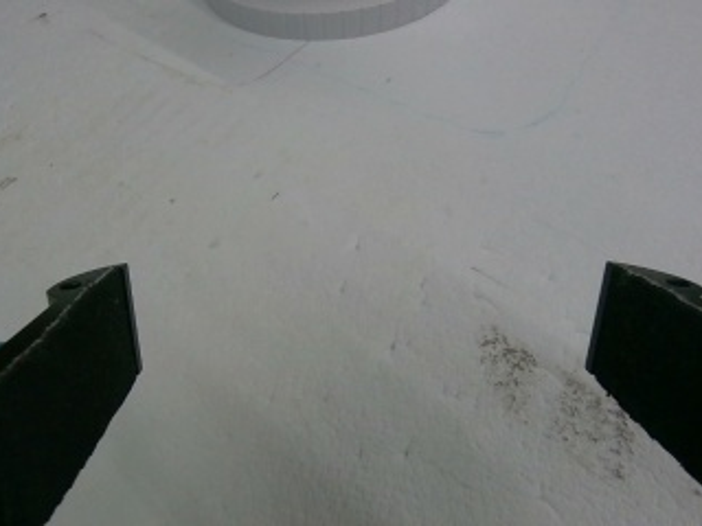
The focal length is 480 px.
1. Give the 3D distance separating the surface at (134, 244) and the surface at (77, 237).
0.026 meters
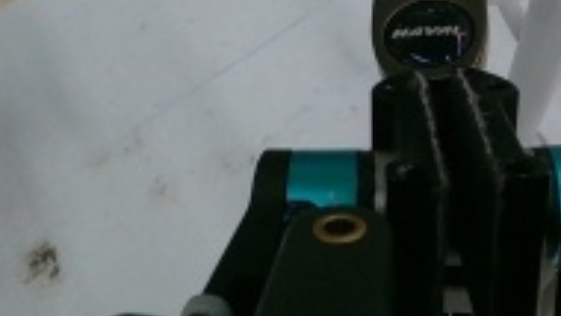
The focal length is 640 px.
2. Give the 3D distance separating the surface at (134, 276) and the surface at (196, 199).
0.052 meters
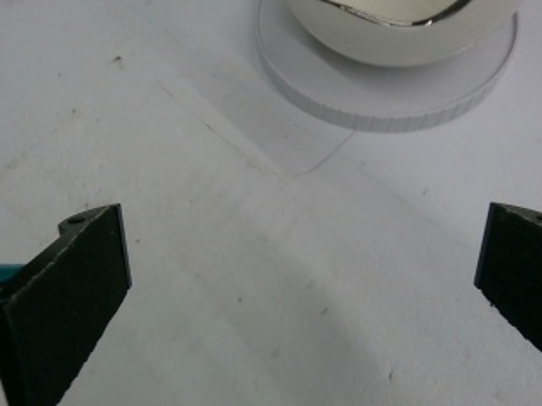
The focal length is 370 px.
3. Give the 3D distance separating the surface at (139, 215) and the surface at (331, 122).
0.127 meters
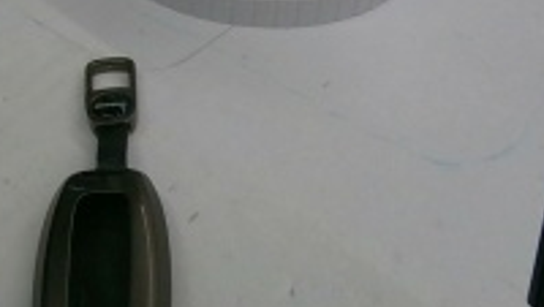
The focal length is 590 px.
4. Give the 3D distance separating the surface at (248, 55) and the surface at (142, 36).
0.049 meters
